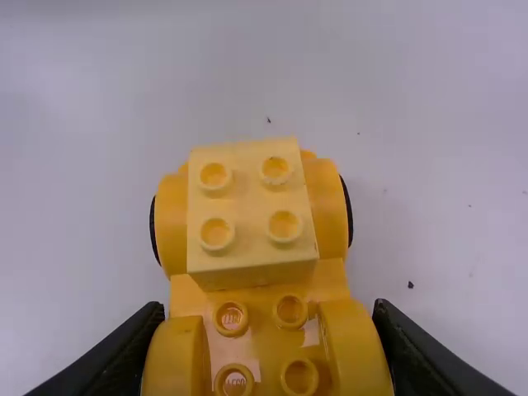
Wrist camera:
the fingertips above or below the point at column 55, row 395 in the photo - above
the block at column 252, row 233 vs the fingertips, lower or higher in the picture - higher
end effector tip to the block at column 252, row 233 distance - 34 millimetres
